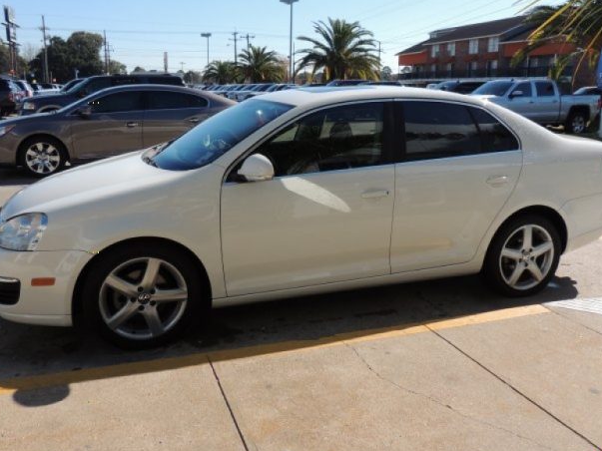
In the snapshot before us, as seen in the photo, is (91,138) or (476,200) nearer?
(476,200)

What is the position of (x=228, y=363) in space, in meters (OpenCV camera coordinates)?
(-0.43, 0.81, 3.41)

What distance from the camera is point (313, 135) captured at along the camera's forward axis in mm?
3809

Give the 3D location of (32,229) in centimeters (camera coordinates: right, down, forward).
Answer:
(-157, 3, 332)

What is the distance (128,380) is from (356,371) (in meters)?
1.29

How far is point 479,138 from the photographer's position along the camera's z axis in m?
4.20

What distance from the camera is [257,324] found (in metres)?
4.01

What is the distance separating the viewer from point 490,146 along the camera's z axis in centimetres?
421

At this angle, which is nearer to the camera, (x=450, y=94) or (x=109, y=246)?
(x=109, y=246)

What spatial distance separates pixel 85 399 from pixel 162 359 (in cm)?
55

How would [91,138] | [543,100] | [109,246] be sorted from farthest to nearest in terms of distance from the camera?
[543,100]
[91,138]
[109,246]

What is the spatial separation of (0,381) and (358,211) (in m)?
2.35

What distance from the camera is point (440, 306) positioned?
4.34 meters

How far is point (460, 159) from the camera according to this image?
409cm

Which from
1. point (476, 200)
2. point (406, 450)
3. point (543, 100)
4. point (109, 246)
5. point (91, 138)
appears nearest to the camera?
point (406, 450)

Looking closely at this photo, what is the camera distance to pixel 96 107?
9.68 metres

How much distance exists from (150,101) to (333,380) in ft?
26.1

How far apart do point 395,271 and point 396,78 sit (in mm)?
71050

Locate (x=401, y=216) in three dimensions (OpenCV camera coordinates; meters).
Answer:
(0.68, -0.07, 3.90)

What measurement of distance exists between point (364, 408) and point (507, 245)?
6.58 ft

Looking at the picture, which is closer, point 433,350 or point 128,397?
point 128,397

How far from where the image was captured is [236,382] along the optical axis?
3.21 metres

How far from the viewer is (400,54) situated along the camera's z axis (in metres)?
72.5
